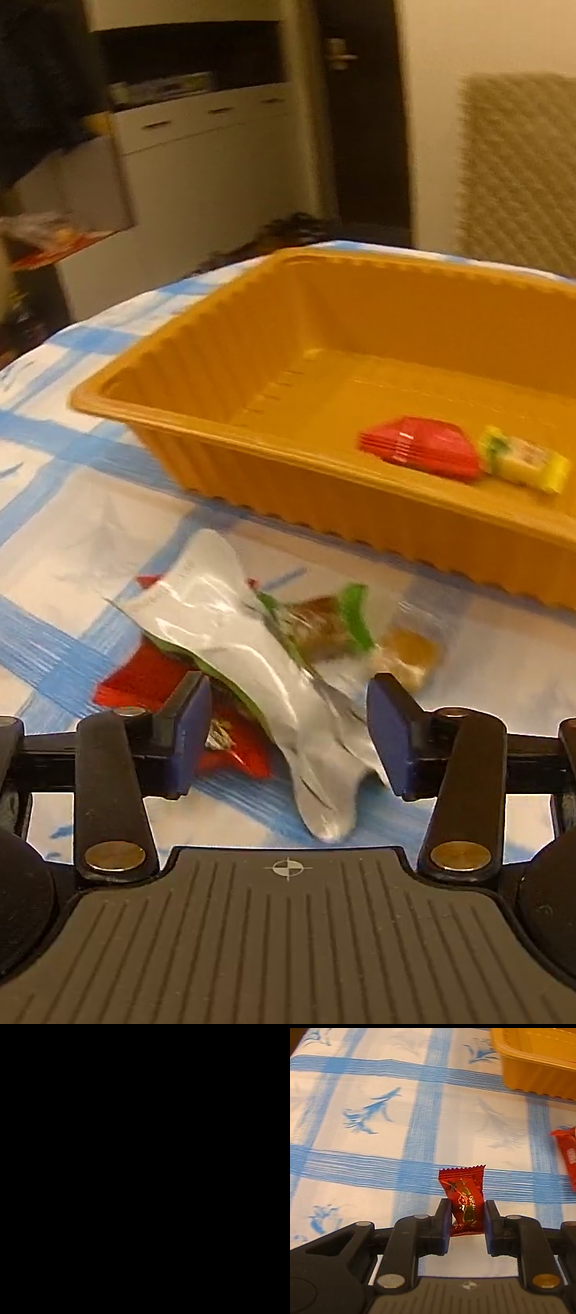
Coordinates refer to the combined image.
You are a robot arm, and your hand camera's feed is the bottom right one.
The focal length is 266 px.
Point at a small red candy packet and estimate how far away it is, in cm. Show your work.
Location: (463, 1200)
Opposite edges: (460, 1167), (466, 1234)
Size in pixels = √((466 − 460)² + (1234 − 1167)²) = 67 px
Real size ≈ 4.1 cm
Distance = focal length × real size / size in pixels = 266 × 4.1 / 67 = 16.3 cm
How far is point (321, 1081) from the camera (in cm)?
25.0
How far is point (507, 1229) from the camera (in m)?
0.10
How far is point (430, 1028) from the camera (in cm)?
32.6
